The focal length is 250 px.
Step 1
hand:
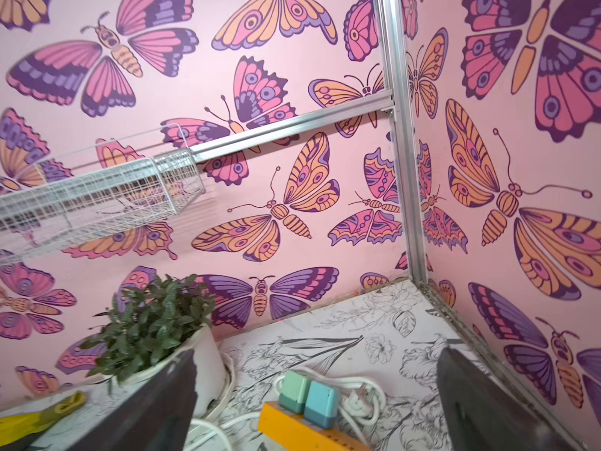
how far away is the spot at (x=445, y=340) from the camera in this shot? About 0.452 meters.
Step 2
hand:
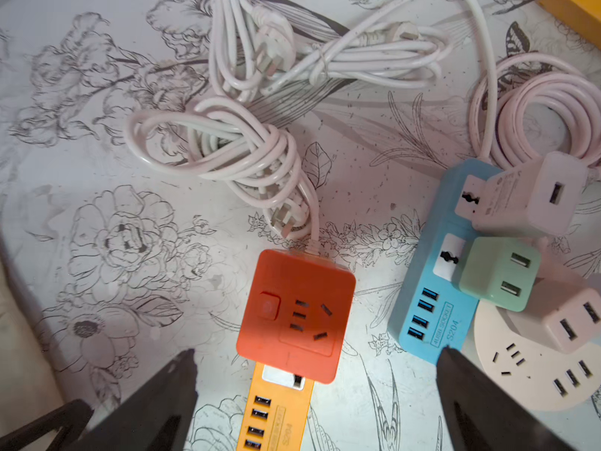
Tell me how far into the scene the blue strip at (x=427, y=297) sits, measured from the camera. About 0.199 meters.
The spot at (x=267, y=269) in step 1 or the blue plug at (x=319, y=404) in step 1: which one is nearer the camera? The blue plug at (x=319, y=404) in step 1.
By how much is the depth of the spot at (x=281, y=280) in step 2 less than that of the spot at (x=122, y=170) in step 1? 0.369 meters.
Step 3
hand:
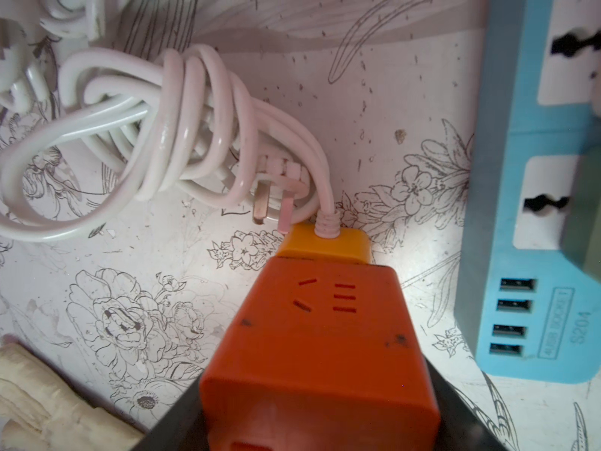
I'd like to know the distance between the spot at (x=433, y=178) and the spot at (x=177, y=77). About 0.121 meters.
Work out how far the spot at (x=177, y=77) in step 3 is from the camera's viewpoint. About 0.100 meters.
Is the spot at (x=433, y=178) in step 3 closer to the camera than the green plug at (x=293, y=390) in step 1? Yes.
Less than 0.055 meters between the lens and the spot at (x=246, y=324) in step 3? No.
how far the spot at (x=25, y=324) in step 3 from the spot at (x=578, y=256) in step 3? About 0.417 meters.
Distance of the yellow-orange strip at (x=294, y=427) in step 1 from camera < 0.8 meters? Yes.
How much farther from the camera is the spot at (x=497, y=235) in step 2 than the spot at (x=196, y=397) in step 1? 0.075 meters.
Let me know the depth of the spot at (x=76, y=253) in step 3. About 0.215 meters.
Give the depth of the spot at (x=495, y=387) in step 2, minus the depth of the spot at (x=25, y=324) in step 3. -0.197 meters.
